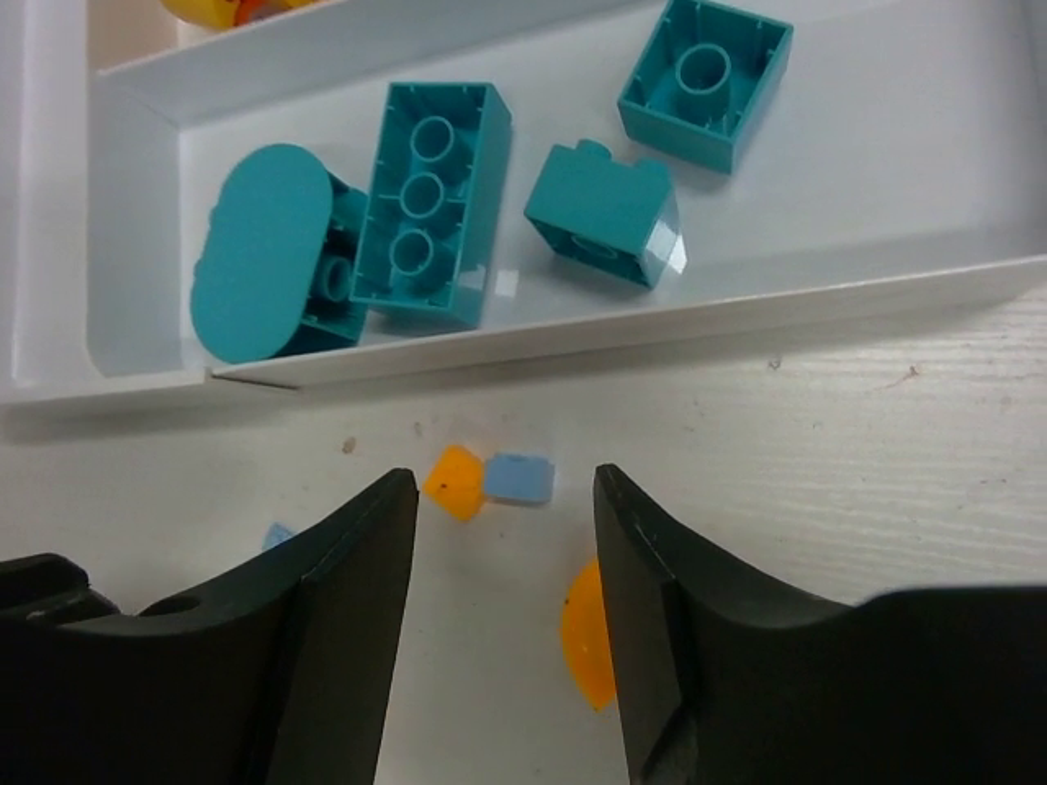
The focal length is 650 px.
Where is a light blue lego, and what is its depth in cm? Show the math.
Pixel: (422, 260)
Edge pixels: (413, 315), (454, 83)
Span in pixels = √((454 - 413)² + (315 - 83)²) = 236 px
Actual span ≈ 6.4 cm
Depth = focal length × actual span / span in pixels = 650 × 6.4 / 236 = 17.6 cm
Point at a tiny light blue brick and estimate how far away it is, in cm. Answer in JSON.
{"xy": [601, 211], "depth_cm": 15.1}
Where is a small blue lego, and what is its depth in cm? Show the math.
Pixel: (274, 269)
Edge pixels: (277, 356), (280, 145)
Span in pixels = √((280 - 277)² + (356 - 145)²) = 211 px
Actual span ≈ 5.9 cm
Depth = focal length × actual span / span in pixels = 650 × 5.9 / 211 = 18.2 cm
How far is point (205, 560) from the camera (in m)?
0.218
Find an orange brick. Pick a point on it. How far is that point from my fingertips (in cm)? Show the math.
Where the fingertips would meet: at (504, 481), depth ≈ 14.9 cm
Orange brick: at (452, 486), depth ≈ 18.4 cm
Forward = object depth - fingertip depth = 18.4 - 14.9 = 3.5 cm
Right of the fingertips ≈ -1.6 cm
Down from the fingertips ≈ 0.6 cm
Straight-line distance = √(forward² + right² + down²) = √(3.5² + (-1.6)² + 0.6²) = 3.9 cm
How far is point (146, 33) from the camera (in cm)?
22.0
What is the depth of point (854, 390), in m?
0.164
